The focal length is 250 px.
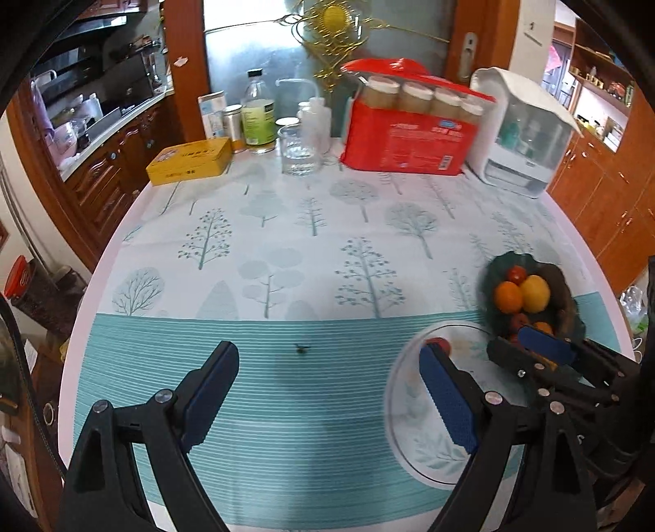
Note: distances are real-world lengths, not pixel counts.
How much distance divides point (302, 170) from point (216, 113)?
278 millimetres

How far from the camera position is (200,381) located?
3.09 inches

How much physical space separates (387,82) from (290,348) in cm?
43.0

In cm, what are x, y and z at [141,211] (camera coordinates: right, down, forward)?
(-36.6, -13.1, 38.9)

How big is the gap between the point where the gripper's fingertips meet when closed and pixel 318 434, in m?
0.14

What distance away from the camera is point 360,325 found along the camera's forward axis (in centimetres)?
27.8

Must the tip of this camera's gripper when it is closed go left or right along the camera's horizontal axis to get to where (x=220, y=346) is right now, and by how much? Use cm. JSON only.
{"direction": "left", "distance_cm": 4.7}

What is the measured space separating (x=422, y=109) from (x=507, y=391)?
0.46 meters

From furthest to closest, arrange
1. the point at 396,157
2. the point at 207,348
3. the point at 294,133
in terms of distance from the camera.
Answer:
the point at 294,133
the point at 396,157
the point at 207,348

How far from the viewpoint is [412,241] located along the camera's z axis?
36.0 cm

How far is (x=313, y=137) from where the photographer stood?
41.7 cm

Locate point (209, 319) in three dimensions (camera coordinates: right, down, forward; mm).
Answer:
(-137, 50, 272)

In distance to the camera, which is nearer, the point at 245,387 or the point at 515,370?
the point at 515,370

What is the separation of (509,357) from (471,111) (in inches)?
18.68

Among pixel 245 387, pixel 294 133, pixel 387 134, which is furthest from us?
pixel 294 133

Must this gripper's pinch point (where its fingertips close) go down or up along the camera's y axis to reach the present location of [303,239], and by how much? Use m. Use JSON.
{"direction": "up", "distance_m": 0.088}

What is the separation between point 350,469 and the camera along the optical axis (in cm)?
18.6

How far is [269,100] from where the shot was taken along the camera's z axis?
1.423 ft

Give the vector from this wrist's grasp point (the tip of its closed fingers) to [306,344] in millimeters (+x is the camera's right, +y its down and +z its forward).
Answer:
(-21, 37, 131)

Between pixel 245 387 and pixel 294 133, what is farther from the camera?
pixel 294 133

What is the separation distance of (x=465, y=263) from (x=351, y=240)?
0.18 m

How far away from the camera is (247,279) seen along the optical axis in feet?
1.01

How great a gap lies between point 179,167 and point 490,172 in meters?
0.71

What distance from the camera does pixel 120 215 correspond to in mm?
1066

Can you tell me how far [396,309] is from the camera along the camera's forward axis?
29.2 cm

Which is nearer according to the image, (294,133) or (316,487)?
(316,487)

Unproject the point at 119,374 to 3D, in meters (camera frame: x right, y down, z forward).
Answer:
(-0.254, 0.120, 0.215)
